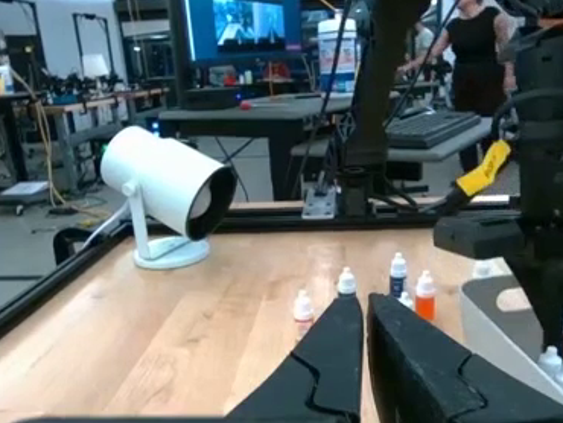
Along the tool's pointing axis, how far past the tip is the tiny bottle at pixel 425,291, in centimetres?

approx. 33.7 centimetres

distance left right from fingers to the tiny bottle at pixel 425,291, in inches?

right by 3.9 inches

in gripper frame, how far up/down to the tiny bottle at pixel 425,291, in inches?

down by 6.9 inches

